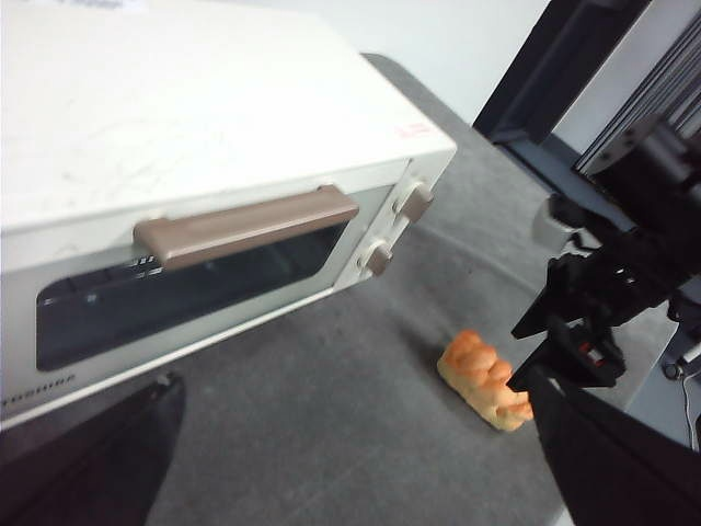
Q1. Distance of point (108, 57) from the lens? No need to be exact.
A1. 29 cm

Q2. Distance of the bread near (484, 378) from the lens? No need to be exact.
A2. 48 cm

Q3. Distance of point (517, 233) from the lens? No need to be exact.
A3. 80 cm

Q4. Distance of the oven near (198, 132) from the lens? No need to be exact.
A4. 28 cm

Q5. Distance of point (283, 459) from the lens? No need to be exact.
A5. 39 cm

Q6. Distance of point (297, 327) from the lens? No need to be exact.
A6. 48 cm

